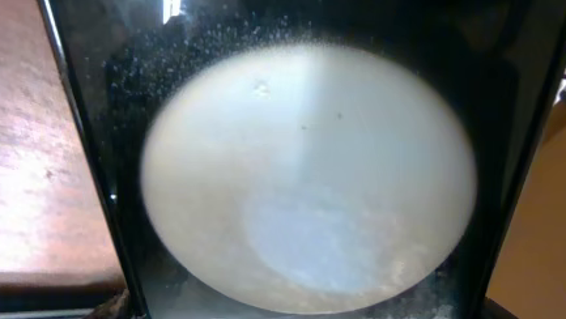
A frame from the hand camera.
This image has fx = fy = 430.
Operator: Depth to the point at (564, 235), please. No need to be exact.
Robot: 76 centimeters.
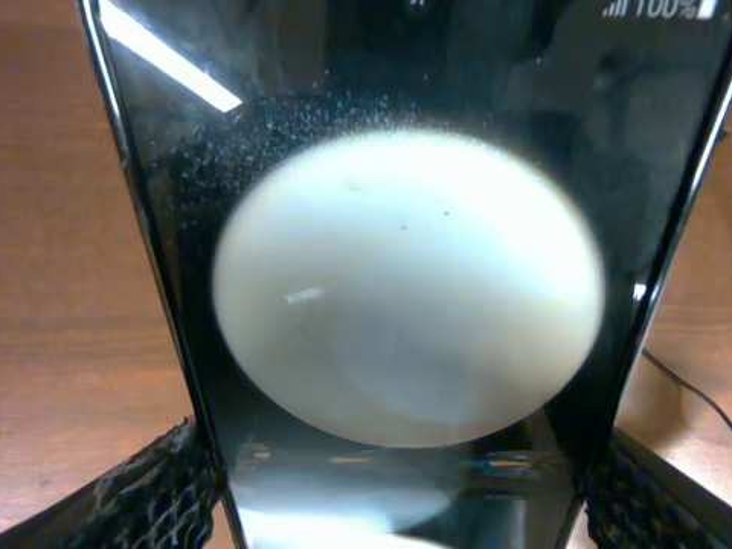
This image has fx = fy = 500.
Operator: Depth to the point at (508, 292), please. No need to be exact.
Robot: 7 centimeters.
